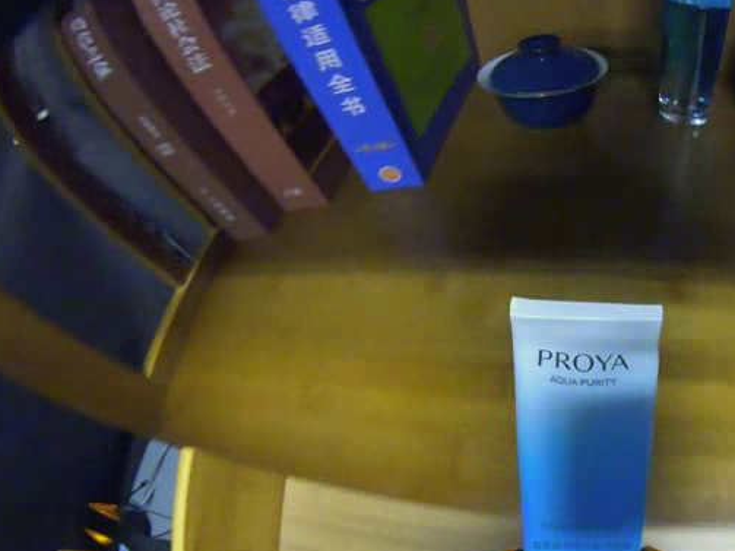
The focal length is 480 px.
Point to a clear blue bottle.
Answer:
[696, 37]

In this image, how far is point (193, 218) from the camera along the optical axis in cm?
32.1

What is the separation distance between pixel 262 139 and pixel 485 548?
1.049 feet

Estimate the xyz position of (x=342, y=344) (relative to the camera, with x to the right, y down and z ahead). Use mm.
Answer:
(-13, 39, 248)

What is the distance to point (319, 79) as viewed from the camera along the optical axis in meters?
0.234

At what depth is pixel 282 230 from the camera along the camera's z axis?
33.0cm

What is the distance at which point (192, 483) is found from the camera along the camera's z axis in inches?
10.61

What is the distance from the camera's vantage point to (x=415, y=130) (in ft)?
0.915

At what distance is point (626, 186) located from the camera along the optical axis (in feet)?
0.775

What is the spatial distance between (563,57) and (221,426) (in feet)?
1.012

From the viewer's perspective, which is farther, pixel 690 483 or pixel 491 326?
pixel 491 326

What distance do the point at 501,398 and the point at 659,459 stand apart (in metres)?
0.073

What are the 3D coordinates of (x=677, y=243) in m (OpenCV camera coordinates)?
(0.148, -0.024, 0.200)

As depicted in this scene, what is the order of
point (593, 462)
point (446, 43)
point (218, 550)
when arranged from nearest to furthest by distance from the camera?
point (593, 462) < point (218, 550) < point (446, 43)

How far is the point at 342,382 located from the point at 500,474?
0.311 ft

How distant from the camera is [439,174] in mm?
300

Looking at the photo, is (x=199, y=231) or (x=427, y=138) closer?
(x=427, y=138)

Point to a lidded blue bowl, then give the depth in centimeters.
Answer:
(542, 81), 24.7 centimeters

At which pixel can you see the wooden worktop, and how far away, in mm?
[371,366], 232 mm

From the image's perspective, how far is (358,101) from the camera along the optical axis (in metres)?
0.244
